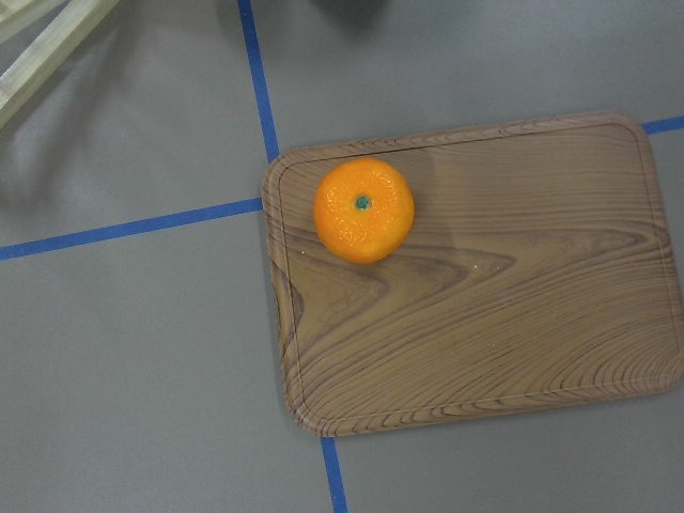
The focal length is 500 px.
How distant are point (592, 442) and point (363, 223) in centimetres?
23.5

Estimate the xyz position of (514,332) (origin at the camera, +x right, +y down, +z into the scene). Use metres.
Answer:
(0.129, 0.055, 0.372)

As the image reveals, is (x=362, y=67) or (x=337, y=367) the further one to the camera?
(x=362, y=67)

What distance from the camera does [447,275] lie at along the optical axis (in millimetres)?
377

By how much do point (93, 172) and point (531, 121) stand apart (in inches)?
13.67

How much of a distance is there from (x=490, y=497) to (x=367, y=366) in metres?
0.130

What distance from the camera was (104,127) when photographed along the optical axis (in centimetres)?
39.6

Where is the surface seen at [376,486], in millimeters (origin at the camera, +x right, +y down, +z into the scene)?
(25, 166, 362)

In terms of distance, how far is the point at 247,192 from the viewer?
38.9cm

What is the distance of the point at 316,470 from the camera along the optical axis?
14.33 inches

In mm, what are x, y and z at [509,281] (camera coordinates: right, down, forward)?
(126, 17, 376)

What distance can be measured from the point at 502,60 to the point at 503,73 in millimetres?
11

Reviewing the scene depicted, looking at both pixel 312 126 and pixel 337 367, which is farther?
pixel 312 126

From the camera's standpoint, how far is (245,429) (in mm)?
367

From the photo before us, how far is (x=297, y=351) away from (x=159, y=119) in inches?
8.42

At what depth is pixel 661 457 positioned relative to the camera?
364 millimetres

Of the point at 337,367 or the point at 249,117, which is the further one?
the point at 249,117

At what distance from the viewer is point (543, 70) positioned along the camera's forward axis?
1.313 feet

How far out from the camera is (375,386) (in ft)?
1.206

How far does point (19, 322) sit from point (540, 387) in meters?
0.395

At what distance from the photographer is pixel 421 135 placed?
0.389 m
